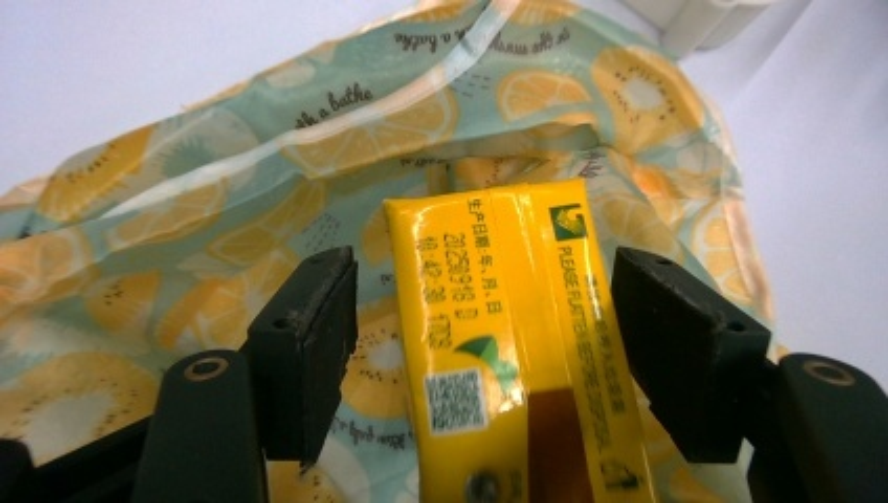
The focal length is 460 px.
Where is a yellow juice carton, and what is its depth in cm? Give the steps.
Position in the image: (528, 424)
Edge pixels: (407, 364), (621, 338)
Size in pixels = √((621 - 407)² + (364 - 338)²) = 216 px
Physical size ≈ 3.9 cm
Distance = focal length × physical size / size in pixels = 460 × 3.9 / 216 = 8.3 cm
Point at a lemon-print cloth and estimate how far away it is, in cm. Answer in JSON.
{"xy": [476, 95], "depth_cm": 13.7}
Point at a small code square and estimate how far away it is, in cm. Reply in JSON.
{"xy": [455, 392], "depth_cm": 7.7}
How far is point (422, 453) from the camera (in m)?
0.075
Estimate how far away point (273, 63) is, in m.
0.207
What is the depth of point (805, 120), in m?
0.220
